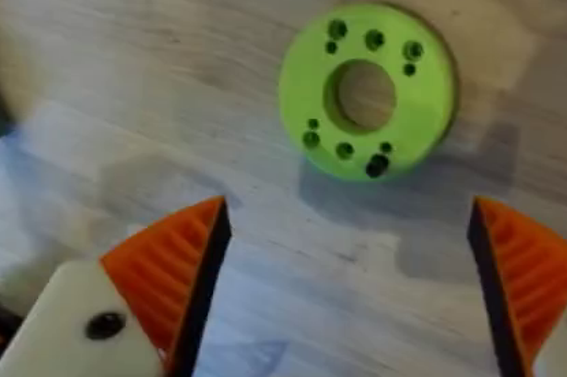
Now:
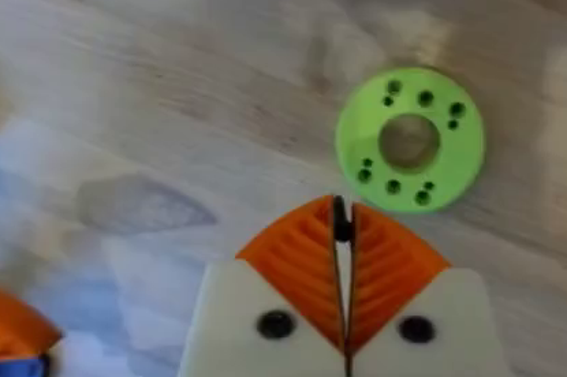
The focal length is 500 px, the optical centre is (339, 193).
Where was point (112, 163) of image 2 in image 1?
[135, 143]
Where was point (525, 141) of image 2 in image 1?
out of view
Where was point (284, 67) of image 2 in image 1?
[306, 14]
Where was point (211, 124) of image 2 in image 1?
[230, 91]
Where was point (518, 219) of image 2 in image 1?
out of view
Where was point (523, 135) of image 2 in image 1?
out of view
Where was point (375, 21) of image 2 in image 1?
out of view
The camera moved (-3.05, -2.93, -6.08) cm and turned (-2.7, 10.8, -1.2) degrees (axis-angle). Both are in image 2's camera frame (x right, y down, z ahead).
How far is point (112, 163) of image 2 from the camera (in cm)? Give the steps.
Same point in image 1: (135, 143)
Lens distortion: small
Without the rotation = (135, 143) rotated by (2.7, -10.8, 1.2) degrees = (14, 107)
Parallax in x = 14 − 112 = -98 px
Pixels from centre = 14 − 339 = -325 px
Depth = (focal length × move right − pixels from centre × move ahead) ÷ parallax = (500 × (-3.05) − (-325) × (-6.08)) ÷ (-98) = (-1525 − 1976) ÷ (-98) = -3501 ÷ (-98) = 35.7 cm
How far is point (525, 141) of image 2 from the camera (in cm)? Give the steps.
Same point in image 1: out of view, so can't triangulate
Depth by eye ≈ 31.1 cm
